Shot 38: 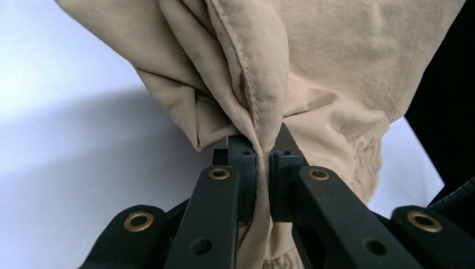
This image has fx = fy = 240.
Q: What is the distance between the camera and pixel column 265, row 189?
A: 8.9 centimetres
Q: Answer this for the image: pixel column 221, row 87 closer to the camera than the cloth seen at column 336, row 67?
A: yes
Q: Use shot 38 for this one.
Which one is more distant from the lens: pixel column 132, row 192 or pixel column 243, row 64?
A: pixel column 132, row 192
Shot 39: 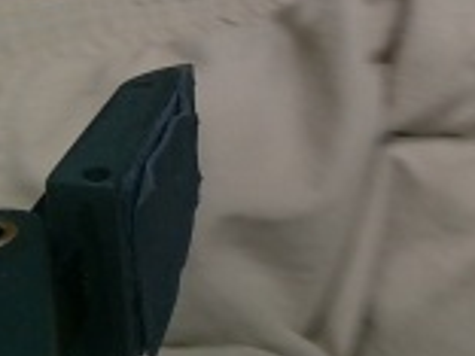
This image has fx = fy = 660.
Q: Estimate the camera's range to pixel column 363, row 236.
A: 18.6 centimetres
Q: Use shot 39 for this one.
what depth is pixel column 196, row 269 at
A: 16.7 centimetres
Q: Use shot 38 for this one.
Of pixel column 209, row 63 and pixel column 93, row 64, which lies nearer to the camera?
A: pixel column 209, row 63
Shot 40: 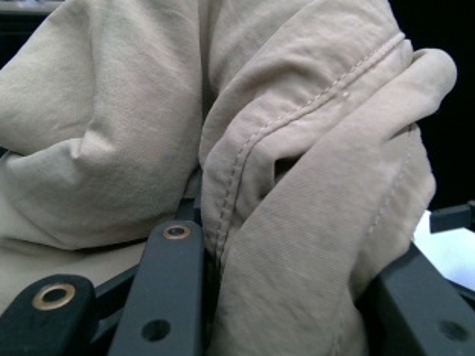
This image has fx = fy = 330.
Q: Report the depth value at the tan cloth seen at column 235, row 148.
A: 7.4 centimetres
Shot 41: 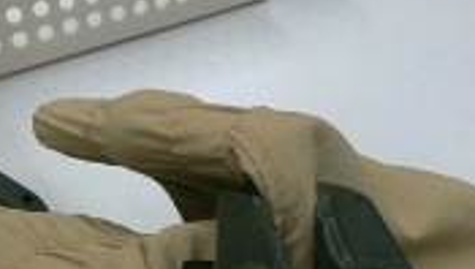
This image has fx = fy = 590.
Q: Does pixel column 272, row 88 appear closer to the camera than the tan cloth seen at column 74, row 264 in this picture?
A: no
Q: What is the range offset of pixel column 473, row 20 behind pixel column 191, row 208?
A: 28.4 centimetres
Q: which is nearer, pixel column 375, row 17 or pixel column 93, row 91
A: pixel column 93, row 91
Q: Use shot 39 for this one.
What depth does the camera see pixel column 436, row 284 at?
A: 19.0 centimetres
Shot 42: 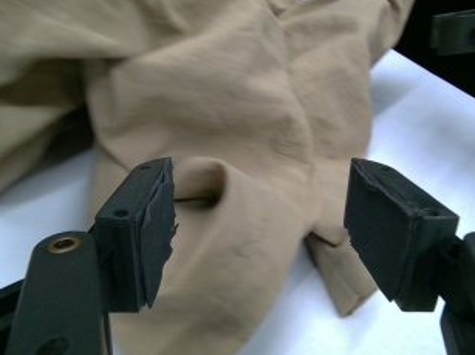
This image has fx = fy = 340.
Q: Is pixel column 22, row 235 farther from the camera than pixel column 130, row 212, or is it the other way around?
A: pixel column 22, row 235
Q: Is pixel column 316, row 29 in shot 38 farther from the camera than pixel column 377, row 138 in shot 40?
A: yes
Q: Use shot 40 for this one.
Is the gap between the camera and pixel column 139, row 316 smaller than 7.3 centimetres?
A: yes
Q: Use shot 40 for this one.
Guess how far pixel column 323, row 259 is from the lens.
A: 6.1 centimetres
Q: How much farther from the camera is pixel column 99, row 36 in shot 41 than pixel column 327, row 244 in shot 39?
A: 18.6 centimetres
